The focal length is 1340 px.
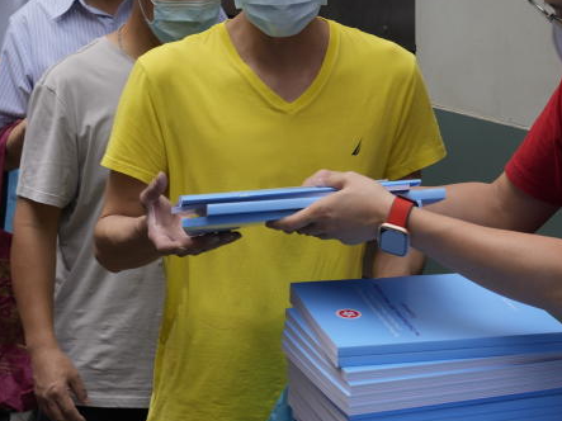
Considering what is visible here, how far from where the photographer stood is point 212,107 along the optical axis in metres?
2.59

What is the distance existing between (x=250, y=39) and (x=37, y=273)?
0.94 m

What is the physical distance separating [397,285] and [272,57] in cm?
58

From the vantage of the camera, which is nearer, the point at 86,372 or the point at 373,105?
the point at 373,105

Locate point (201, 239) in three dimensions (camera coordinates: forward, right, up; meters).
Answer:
(2.31, -0.14, -0.05)

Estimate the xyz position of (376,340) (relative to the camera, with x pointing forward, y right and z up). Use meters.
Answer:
(2.09, 0.15, -0.20)

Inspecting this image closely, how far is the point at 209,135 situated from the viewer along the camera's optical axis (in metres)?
2.59

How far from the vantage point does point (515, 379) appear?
84.8 inches

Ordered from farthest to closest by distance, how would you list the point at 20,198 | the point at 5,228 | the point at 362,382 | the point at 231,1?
the point at 231,1
the point at 5,228
the point at 20,198
the point at 362,382

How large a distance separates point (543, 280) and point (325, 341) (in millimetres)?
357

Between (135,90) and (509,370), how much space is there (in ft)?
3.12

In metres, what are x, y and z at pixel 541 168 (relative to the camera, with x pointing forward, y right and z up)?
(2.60, 0.50, 0.08)

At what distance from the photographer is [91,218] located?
332cm

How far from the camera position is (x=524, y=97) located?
3.94 meters

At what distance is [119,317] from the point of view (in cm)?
331

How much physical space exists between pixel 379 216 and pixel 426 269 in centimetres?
249

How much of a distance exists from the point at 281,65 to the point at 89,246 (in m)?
0.88

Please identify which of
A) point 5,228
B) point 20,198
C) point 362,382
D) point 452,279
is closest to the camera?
point 362,382

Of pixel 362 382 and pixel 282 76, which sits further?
pixel 282 76

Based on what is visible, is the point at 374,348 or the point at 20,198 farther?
the point at 20,198

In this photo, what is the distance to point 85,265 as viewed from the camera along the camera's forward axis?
334 cm

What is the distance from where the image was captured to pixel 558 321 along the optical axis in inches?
90.4

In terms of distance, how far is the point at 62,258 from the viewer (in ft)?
11.3
